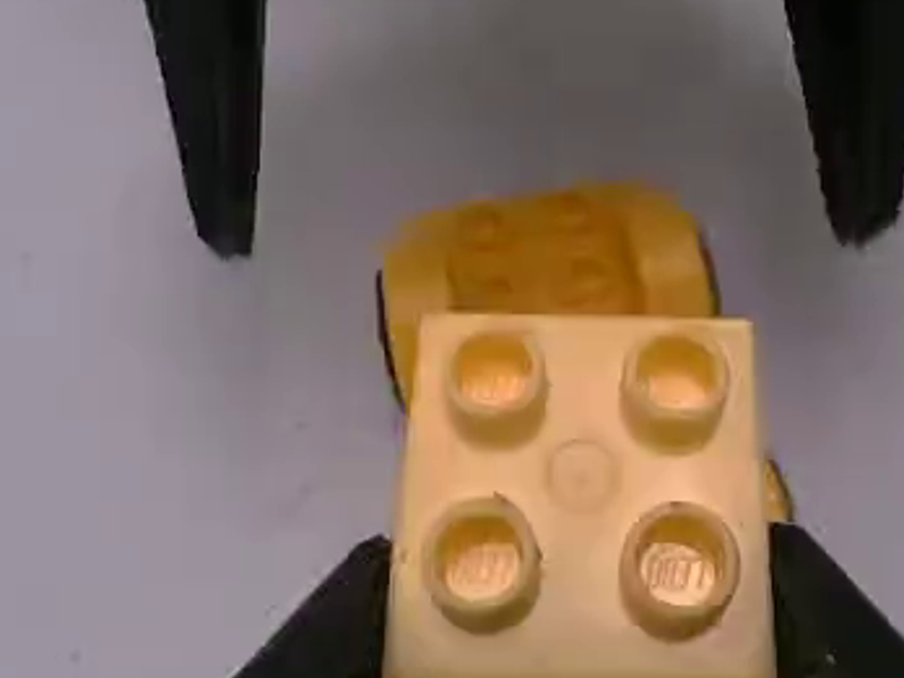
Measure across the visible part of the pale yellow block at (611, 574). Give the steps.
Actual span ~ 3.1 cm
Endpoints: (393, 574), (767, 574)
Apparent span = 767 - 393 = 374 px
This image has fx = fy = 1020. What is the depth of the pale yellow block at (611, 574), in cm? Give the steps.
Depth = focal length * actual span / apparent span = 1020 * 3.1 / 374 = 8.5 cm
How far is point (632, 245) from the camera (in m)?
0.178
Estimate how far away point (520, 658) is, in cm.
8.0
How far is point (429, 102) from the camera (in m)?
0.243
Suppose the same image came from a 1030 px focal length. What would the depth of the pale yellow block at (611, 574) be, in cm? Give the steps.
Depth = focal length * actual span / apparent span = 1030 * 3.1 / 374 = 8.5 cm
